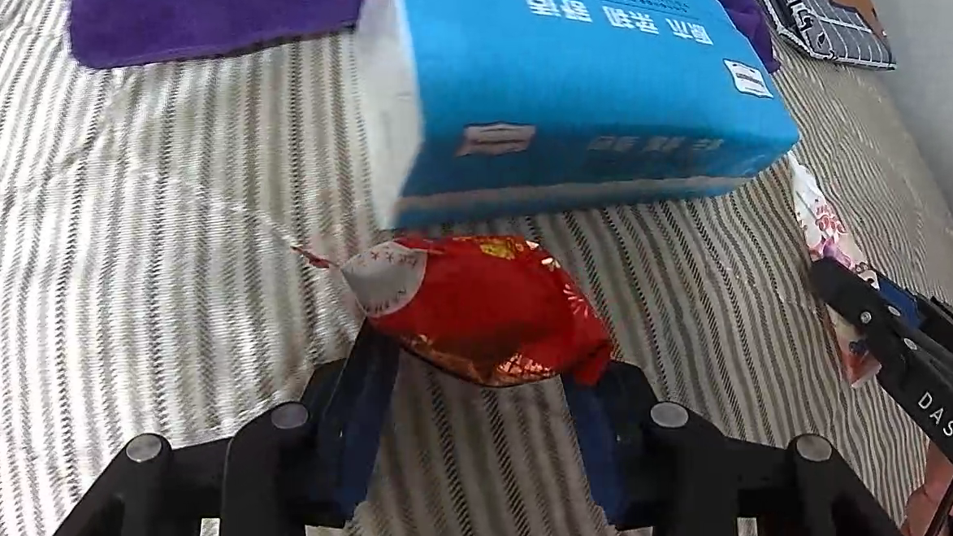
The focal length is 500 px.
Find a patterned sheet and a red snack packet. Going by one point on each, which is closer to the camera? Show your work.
Patterned sheet: pixel (67, 269), depth: about 11.5 cm
Red snack packet: pixel (487, 310), depth: about 8.7 cm
Depths: 8.7 < 11.5
Answer: red snack packet
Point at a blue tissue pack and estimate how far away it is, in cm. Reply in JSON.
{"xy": [523, 78], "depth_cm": 12.5}
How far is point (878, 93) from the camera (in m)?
0.385
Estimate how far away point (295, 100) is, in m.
0.171
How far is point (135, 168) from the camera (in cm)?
13.9
